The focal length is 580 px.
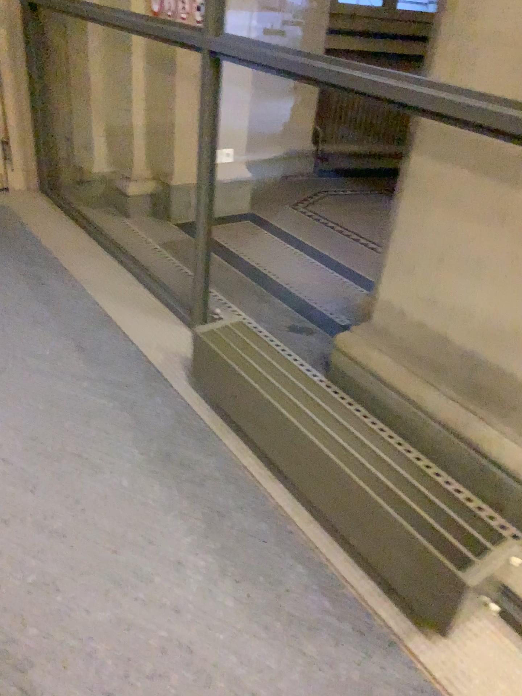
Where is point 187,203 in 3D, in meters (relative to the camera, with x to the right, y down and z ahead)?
(-0.46, -0.86, 3.64)

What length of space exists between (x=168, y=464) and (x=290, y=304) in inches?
49.3

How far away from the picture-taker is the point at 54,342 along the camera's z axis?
2.38 metres

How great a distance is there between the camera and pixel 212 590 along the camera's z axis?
1476 millimetres

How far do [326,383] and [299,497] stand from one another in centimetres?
64

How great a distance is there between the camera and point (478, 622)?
139cm

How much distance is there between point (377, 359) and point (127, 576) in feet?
3.84

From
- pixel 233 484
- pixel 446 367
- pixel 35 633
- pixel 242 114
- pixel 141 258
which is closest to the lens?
pixel 35 633

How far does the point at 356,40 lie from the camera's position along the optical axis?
4277mm

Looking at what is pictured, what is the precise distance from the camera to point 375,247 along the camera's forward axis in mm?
3623

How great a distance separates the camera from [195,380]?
218 centimetres

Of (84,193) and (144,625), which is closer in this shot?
(144,625)

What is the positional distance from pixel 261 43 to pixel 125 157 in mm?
2064

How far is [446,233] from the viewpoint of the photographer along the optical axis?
1.86 m

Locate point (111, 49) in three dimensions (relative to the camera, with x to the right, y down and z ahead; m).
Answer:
(-0.84, -1.64, 3.24)

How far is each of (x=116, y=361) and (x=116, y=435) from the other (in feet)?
1.46

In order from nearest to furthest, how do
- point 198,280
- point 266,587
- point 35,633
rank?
point 35,633 → point 266,587 → point 198,280

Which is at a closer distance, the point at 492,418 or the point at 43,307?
the point at 492,418

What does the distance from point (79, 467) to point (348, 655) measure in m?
0.95

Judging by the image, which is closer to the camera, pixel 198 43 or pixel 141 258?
pixel 198 43

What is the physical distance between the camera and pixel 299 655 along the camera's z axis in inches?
53.1

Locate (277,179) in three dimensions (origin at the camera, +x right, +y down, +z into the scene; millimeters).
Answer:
(134, -1241, 4441)

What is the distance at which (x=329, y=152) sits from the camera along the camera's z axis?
4715 mm
